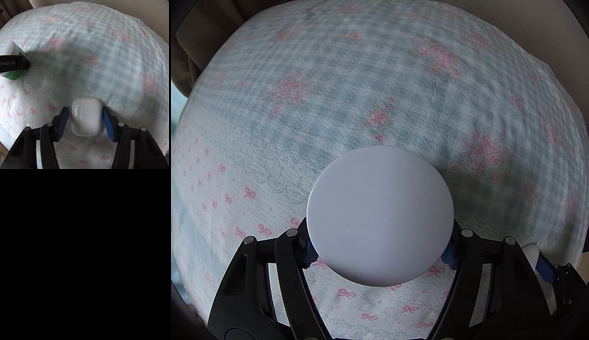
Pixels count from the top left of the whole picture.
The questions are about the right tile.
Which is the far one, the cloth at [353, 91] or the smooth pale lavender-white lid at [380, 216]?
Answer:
the cloth
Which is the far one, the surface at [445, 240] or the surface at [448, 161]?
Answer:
the surface at [448, 161]
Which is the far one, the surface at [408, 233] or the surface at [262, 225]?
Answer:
the surface at [262, 225]
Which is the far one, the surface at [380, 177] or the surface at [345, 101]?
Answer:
the surface at [345, 101]
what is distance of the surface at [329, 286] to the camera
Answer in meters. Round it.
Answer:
0.09m
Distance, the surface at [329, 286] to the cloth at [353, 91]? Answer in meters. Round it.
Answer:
0.15m
